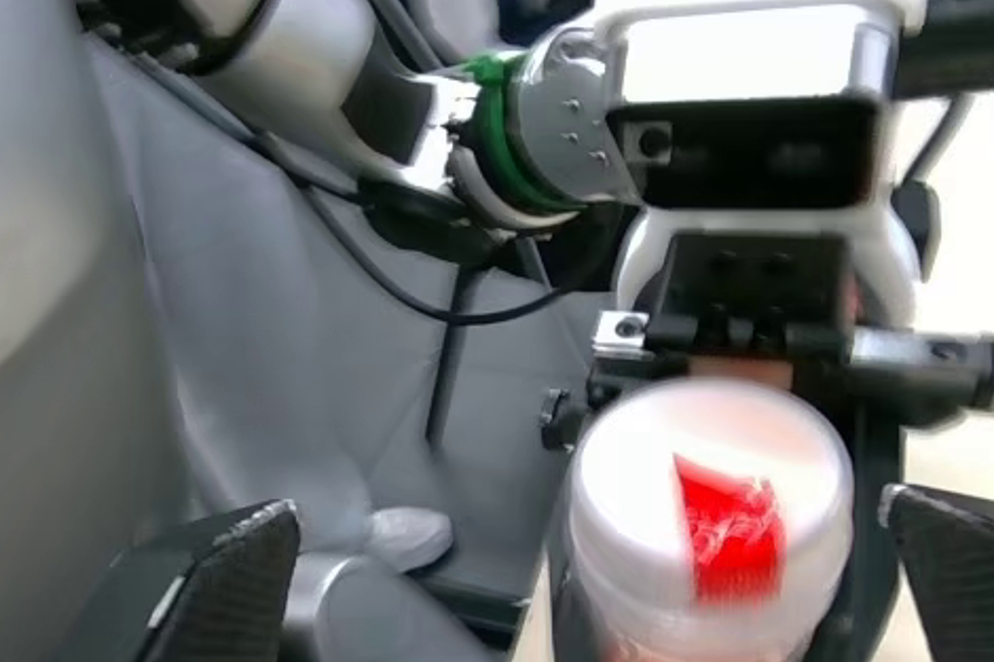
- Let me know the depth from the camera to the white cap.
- 11cm
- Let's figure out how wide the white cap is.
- 4cm
